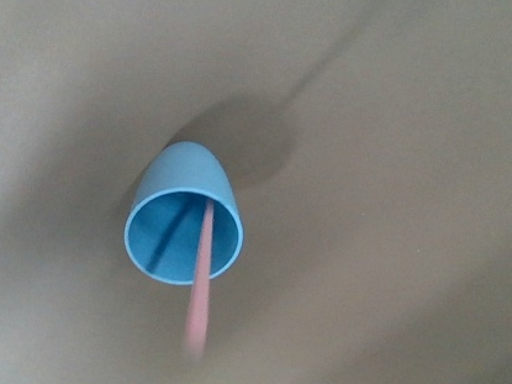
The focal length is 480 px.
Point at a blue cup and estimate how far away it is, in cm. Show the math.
Position in the image: (184, 177)
Opposite edges: (125, 229), (233, 199)
Size in pixels = sqrt((233 - 125)^2 + (229 - 199)^2) = 112 px
Actual size: about 7.3 cm
Depth = focal length * actual size / size in pixels = 480 * 7.3 / 112 = 31.3 cm
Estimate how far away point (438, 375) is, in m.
0.554
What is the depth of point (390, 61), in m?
0.351
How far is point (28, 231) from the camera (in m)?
0.427
